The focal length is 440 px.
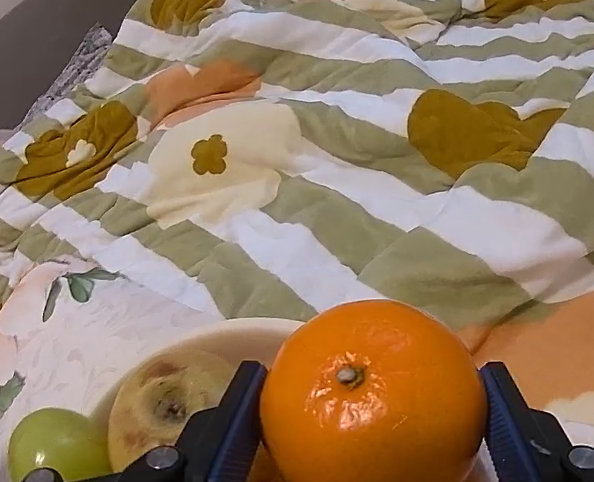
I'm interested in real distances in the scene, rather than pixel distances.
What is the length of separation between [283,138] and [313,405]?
538 mm

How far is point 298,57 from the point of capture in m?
0.73

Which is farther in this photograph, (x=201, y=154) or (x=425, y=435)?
(x=201, y=154)

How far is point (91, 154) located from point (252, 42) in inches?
17.10

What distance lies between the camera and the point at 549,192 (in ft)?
1.11

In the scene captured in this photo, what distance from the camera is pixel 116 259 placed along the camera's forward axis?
643 mm

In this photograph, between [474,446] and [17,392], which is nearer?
[474,446]

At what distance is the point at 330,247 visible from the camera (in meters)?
0.47

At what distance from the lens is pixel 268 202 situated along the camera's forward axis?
580mm

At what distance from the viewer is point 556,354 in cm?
28.7

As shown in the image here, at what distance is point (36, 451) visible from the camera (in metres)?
0.14

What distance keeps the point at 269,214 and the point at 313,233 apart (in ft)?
0.30

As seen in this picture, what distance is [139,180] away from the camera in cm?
71.0

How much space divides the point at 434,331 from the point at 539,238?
280 millimetres

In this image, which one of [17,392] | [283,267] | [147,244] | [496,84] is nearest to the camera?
[17,392]

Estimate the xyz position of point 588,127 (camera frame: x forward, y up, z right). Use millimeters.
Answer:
(379, 126, 302)

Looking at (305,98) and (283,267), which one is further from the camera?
(305,98)

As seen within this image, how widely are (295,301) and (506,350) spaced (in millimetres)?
205

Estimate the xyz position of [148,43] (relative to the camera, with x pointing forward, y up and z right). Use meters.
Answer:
(0.942, 0.471, -0.372)

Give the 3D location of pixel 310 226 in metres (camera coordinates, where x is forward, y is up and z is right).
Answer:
(0.501, 0.017, 0.016)

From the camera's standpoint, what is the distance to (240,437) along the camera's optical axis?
0.09 meters

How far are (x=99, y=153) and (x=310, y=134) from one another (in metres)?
0.55

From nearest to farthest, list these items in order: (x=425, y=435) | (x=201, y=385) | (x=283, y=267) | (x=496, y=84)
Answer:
(x=425, y=435) < (x=201, y=385) < (x=283, y=267) < (x=496, y=84)
